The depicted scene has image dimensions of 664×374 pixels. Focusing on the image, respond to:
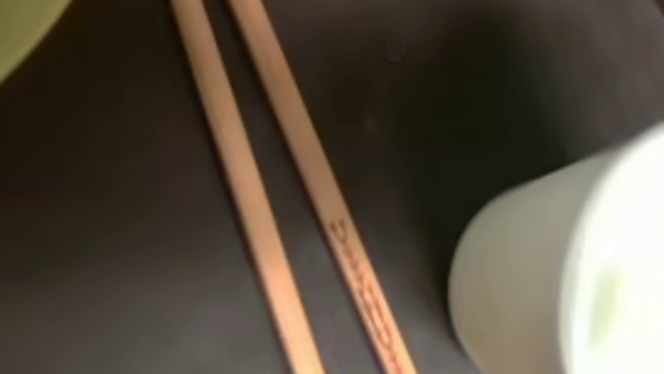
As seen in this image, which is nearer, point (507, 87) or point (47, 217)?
point (47, 217)

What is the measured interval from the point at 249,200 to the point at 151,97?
0.111 ft

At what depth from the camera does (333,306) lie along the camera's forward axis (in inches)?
8.25

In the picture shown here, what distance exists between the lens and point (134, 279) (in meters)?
0.20

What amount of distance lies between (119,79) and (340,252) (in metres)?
0.07

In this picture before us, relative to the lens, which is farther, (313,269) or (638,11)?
(638,11)

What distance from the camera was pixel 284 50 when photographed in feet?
0.69

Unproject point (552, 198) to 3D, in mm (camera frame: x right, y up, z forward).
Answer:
(47, -3, 166)

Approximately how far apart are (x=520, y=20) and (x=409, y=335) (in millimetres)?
95

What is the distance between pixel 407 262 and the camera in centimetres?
21.4

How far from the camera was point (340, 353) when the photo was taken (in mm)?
209

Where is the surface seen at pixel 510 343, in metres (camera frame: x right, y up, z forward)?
(0.038, -0.034, 0.170)

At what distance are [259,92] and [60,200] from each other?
5.1 cm

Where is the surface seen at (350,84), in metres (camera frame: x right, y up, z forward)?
(0.006, 0.027, 0.214)

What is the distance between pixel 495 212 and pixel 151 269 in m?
0.08

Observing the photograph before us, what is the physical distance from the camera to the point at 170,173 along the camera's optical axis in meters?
0.20

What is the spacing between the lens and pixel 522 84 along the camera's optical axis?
22.5 cm

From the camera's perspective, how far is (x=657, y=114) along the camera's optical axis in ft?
0.77

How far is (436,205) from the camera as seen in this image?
0.712 feet

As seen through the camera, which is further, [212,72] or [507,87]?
[507,87]

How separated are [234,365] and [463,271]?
60mm
